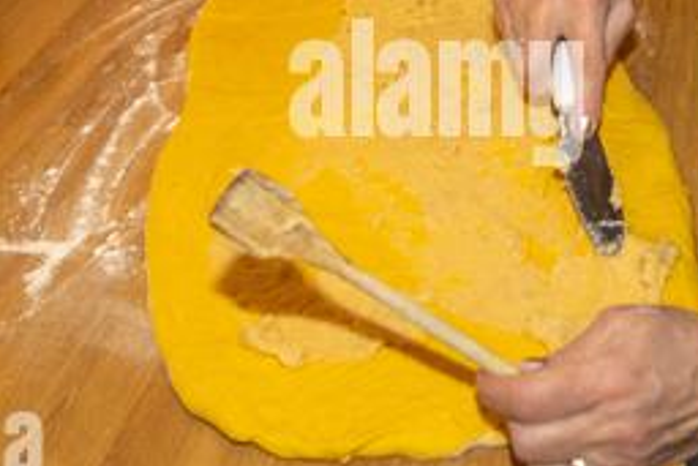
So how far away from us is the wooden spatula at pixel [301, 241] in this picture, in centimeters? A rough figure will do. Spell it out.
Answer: one hundred centimetres
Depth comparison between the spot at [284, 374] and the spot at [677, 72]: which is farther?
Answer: the spot at [677, 72]
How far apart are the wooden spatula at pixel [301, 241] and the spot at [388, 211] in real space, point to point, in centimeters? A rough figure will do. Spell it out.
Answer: twenty-two centimetres
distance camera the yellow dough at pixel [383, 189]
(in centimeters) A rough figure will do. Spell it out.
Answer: one hundred twenty-two centimetres
